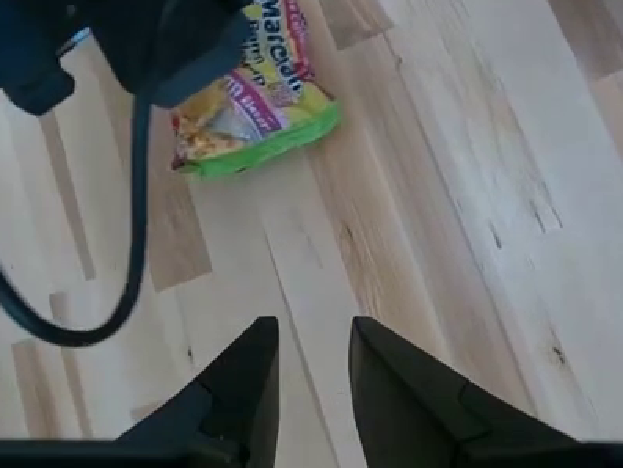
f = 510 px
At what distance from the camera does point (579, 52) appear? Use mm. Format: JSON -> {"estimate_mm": 334}
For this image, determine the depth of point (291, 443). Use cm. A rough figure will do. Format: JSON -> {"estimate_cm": 33}
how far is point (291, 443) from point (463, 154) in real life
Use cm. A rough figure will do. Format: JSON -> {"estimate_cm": 22}
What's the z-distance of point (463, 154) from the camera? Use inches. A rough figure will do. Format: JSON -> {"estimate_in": 13}
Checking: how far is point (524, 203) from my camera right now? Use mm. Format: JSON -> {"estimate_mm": 327}
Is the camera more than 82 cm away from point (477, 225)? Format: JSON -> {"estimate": false}
